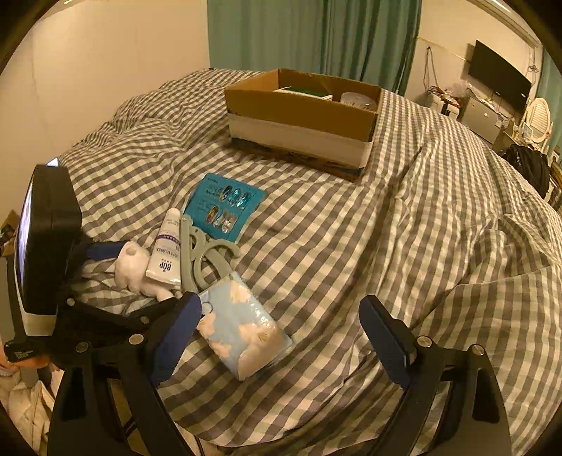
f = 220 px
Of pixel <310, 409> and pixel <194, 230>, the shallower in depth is pixel <310, 409>.
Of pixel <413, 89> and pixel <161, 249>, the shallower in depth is pixel <161, 249>.
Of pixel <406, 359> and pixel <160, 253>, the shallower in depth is pixel <406, 359>.
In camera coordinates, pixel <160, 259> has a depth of 174 mm.
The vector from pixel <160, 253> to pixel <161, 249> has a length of 5 mm.
